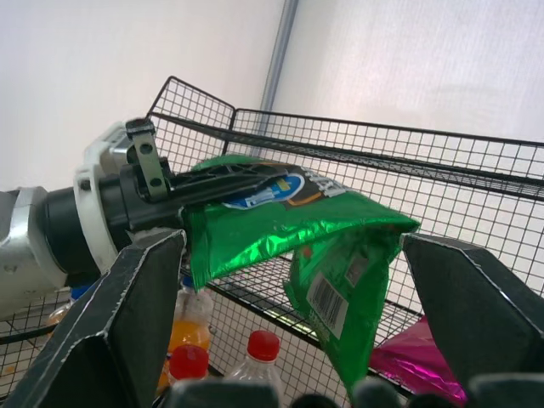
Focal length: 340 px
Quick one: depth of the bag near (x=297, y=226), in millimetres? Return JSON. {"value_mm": 134}
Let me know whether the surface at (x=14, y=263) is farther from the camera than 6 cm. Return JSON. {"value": true}
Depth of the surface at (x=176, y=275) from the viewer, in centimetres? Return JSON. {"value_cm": 9.7}
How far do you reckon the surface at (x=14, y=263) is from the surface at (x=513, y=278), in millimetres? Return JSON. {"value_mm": 178}
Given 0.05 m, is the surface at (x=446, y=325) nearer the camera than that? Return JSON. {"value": false}
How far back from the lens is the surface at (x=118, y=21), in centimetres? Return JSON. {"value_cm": 58.1}
